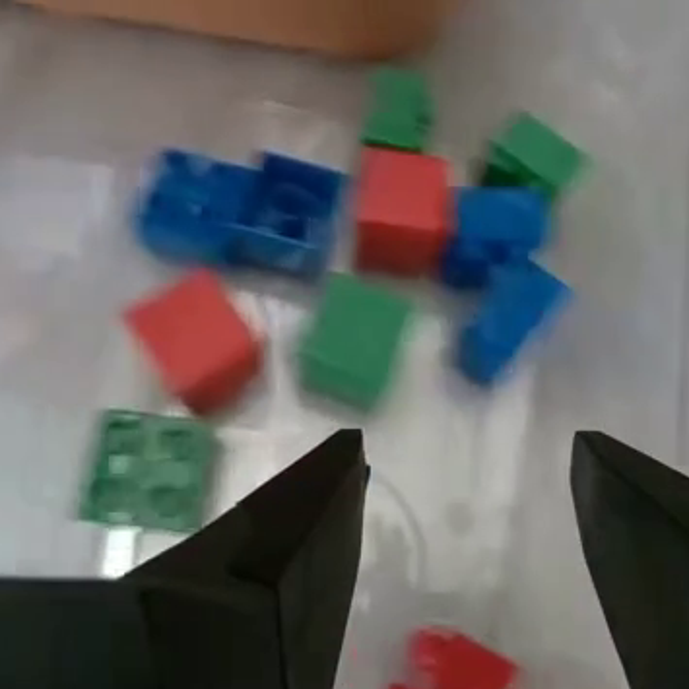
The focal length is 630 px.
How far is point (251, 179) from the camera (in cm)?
21.6
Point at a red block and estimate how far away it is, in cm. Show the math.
Location: (443, 668)
Edges: (404, 662), (513, 662)
Size in the image = 513 - 404 = 109 px
Real size ~ 3.3 cm
Depth = focal length * real size / size in the image = 630 * 3.3 / 109 = 19.1 cm
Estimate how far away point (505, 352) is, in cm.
20.2
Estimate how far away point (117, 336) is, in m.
0.21
